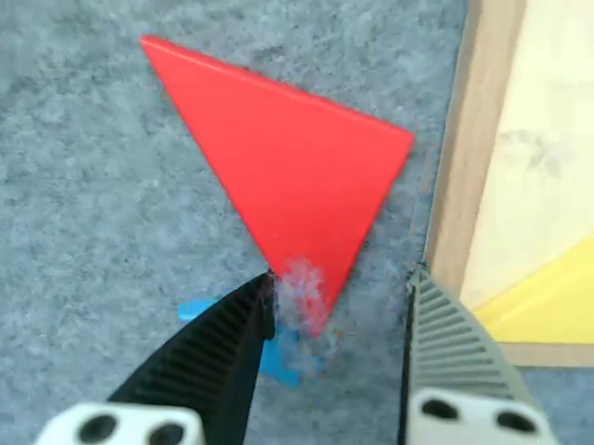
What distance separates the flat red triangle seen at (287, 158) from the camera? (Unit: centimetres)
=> Its depth is about 10.9 cm.
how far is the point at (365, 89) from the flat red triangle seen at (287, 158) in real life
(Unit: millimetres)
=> About 27 mm, straight-line.
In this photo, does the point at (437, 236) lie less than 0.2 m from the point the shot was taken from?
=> Yes
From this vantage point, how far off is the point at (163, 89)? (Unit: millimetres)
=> It's 109 mm away.
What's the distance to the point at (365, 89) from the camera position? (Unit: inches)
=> Close to 4.3 in.
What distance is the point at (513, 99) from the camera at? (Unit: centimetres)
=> Its depth is about 10.5 cm.
